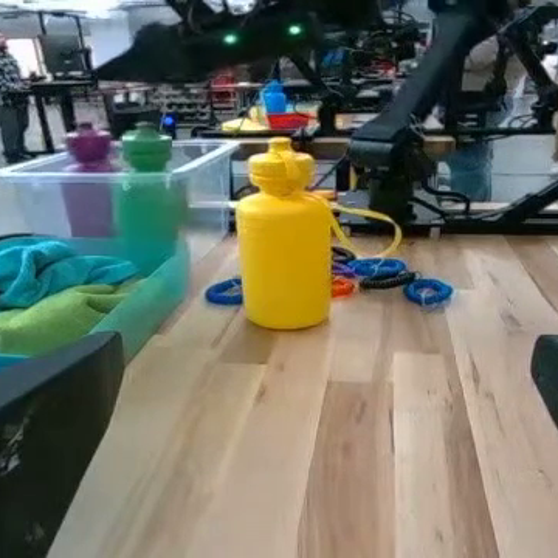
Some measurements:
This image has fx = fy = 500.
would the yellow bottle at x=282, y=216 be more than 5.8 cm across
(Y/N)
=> Y
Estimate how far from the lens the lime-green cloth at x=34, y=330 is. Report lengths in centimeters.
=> 39.8
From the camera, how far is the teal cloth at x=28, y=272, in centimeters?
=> 44.9
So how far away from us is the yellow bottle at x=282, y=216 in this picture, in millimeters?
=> 445
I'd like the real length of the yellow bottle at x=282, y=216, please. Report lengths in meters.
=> 0.181
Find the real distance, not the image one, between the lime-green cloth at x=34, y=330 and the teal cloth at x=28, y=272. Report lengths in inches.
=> 3.0
